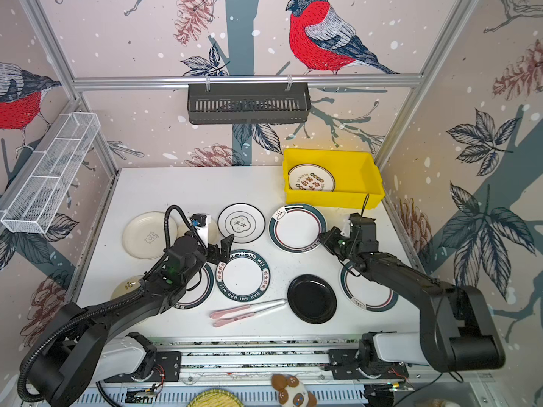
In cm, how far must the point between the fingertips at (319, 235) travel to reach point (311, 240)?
3.2
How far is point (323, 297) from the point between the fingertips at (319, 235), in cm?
19.6
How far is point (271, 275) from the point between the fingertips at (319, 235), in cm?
21.1
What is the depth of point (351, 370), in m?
0.733
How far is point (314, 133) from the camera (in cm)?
118.0
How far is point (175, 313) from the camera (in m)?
0.840
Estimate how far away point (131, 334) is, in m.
0.662
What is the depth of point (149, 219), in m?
1.041
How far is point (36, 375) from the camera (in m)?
0.415
